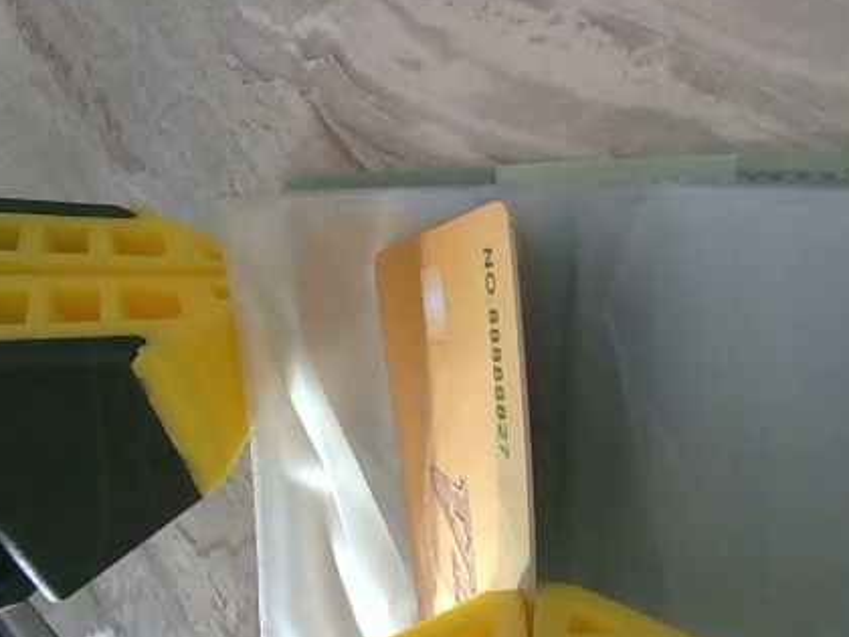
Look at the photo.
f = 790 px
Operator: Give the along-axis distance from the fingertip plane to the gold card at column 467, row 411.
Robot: 2.2 cm.
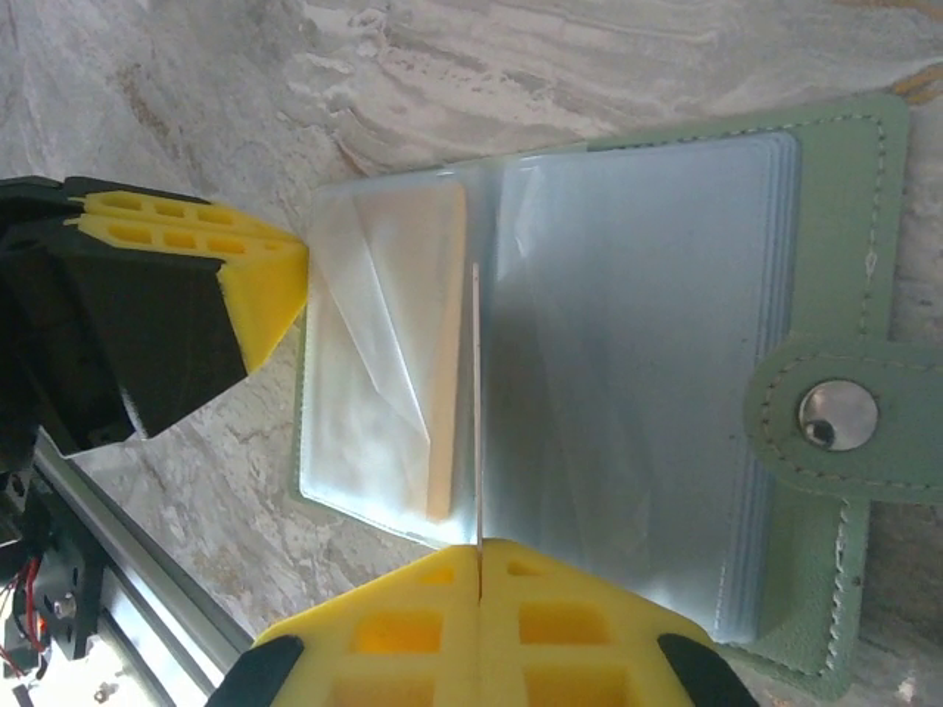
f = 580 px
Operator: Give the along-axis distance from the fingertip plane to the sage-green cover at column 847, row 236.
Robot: 3.1 cm.
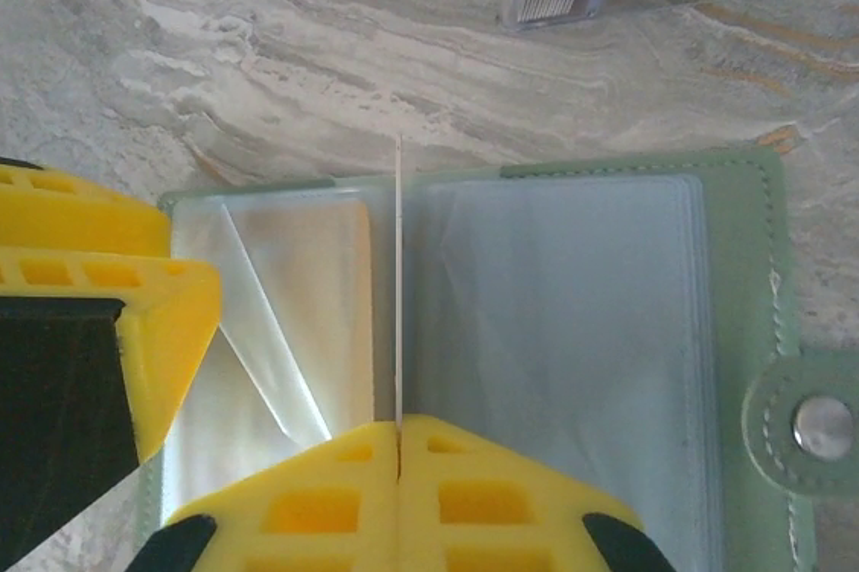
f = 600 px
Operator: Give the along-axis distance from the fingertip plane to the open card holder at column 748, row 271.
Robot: 3.8 cm.
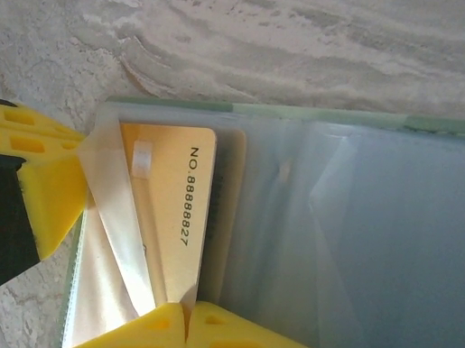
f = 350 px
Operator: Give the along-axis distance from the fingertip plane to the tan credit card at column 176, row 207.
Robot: 1.2 cm.
